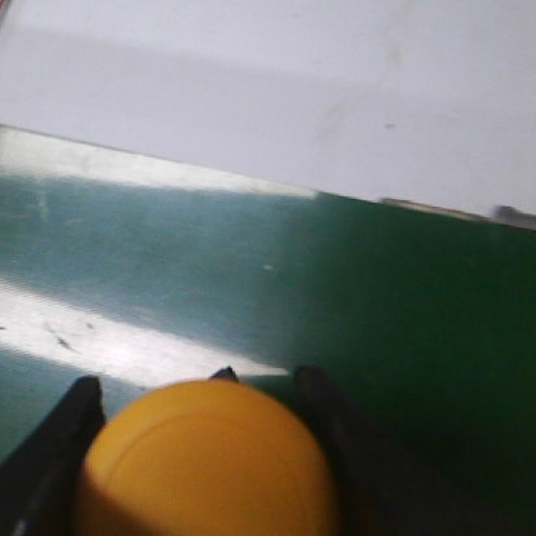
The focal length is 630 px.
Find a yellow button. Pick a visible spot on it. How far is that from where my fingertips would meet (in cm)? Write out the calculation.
Where the fingertips would meet: pixel (209, 424), depth ≈ 11.7 cm
Yellow button: pixel (207, 481), depth ≈ 8.5 cm
Forward = object depth − fingertip depth = 8.5 − 11.7 = -3.2 cm
Right of the fingertips ≈ -0.1 cm
Down from the fingertips ≈ -0.1 cm
Total distance = √(forward² + right² + down²) = √((-3.2)² + (-0.1)² + (-0.1)²) = 3.2 cm
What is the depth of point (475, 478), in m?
0.182
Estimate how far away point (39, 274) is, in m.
0.209
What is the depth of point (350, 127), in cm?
27.8
